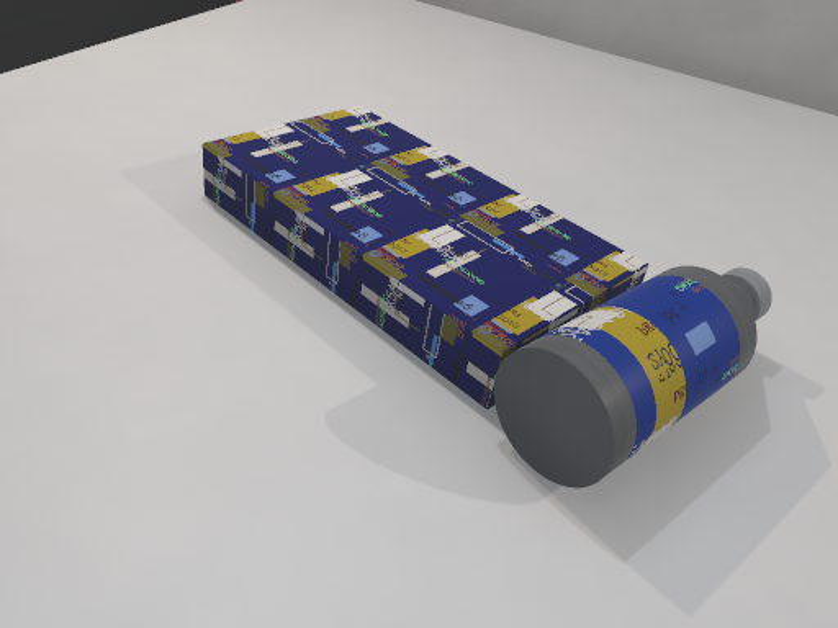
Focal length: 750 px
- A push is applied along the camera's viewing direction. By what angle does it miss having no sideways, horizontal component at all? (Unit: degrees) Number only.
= 53
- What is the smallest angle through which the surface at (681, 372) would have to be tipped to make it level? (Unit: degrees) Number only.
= 52
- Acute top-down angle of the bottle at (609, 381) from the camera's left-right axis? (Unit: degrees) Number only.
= 42
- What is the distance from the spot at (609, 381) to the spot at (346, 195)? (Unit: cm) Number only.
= 20
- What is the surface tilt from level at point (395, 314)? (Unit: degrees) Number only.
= 90
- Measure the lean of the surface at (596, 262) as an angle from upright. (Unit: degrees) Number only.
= 90
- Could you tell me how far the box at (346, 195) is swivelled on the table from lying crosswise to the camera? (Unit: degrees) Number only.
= 45
